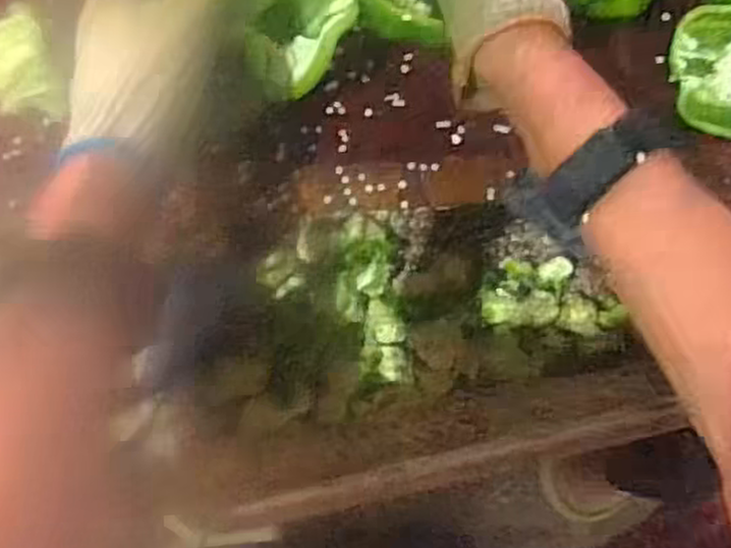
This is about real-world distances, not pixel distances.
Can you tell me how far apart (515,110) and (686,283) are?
11.2 centimetres

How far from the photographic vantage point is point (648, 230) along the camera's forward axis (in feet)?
1.13

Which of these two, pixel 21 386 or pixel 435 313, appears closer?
pixel 21 386

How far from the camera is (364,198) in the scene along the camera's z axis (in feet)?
2.44

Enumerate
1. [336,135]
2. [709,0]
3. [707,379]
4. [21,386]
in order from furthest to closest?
[336,135] → [709,0] → [707,379] → [21,386]

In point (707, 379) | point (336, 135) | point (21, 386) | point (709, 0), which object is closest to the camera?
point (21, 386)

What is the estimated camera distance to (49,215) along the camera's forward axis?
0.998ft

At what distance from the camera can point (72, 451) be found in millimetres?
292

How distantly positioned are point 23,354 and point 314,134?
474 mm

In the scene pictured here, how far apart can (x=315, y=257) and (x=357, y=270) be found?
0.142ft

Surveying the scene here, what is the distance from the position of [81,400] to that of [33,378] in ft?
0.07

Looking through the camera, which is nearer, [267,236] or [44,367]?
[44,367]

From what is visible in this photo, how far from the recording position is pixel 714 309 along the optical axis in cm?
32.3

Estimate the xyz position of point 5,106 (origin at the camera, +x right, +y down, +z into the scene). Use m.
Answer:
(-0.195, -0.091, 0.407)

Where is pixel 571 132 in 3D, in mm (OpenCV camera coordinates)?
(92, -63, 356)

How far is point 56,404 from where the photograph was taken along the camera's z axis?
0.29 m

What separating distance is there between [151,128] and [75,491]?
149mm

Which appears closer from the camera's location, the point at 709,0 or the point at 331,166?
the point at 709,0

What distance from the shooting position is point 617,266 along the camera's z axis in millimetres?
356

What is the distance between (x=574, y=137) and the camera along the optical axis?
355 millimetres

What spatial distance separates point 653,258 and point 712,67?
0.19 metres

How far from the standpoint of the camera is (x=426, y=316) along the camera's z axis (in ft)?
2.53

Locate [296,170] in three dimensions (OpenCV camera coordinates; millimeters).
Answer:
(-66, -99, 737)
